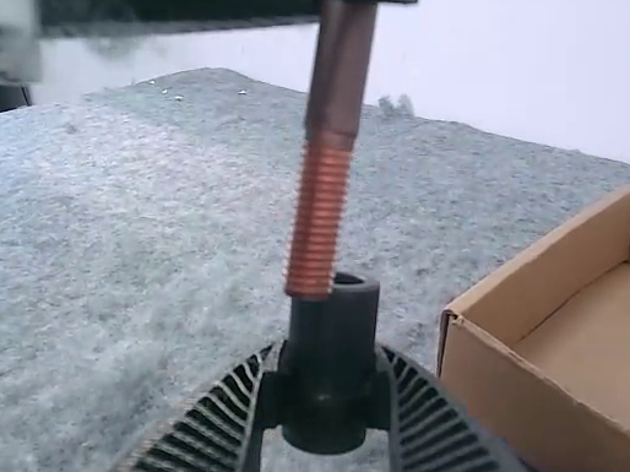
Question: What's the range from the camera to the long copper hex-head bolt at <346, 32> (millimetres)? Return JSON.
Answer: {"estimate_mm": 89}

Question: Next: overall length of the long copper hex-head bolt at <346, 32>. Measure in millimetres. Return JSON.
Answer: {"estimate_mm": 50}

